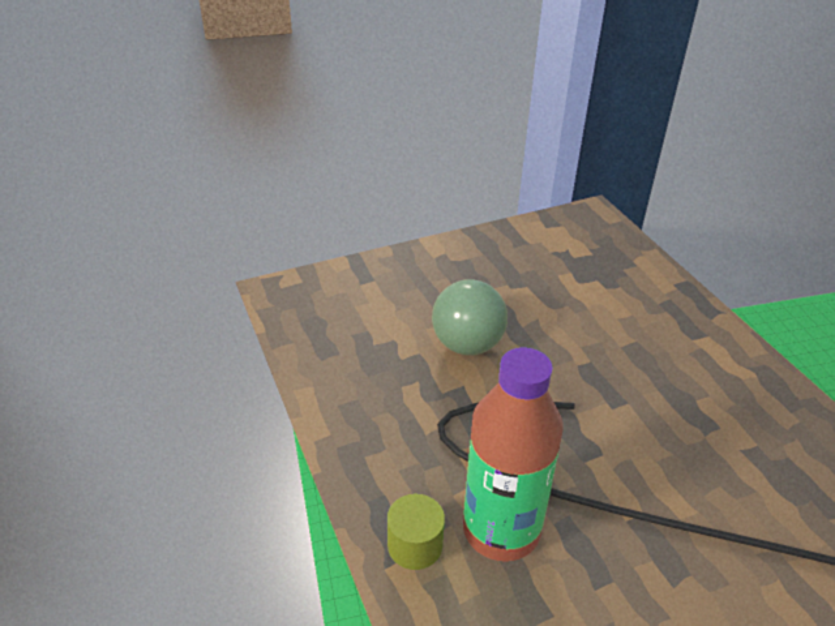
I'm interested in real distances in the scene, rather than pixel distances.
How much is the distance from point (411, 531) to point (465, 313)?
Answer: 20.1 cm
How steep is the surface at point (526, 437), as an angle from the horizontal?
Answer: 65 deg
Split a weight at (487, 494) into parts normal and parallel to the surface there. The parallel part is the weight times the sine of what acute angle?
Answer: 90 deg
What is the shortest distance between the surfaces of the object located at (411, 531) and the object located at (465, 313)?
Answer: 15.9 cm
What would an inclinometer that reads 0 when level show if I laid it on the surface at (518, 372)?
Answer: 0 deg
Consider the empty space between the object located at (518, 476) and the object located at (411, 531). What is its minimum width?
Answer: 1.7 cm
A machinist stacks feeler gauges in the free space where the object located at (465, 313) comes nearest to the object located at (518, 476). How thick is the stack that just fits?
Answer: 13.0 cm
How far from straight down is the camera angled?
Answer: 49 deg
